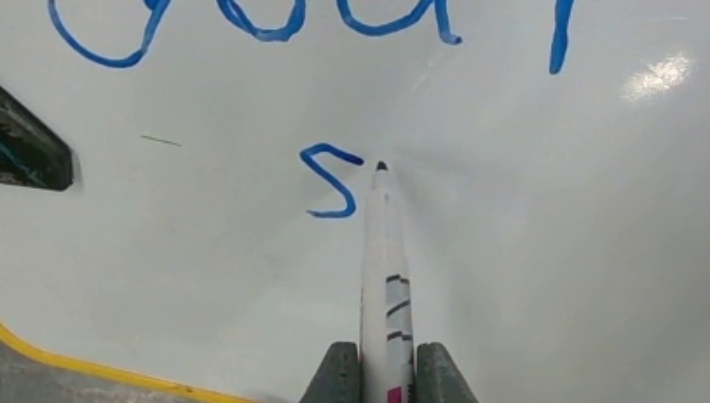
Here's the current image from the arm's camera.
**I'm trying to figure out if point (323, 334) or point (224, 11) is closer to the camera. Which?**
Point (224, 11).

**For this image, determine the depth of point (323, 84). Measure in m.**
About 0.185 m.

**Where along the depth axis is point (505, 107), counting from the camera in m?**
About 0.178 m.

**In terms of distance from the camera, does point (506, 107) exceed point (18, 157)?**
No.

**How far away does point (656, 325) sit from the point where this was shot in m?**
About 0.206 m.

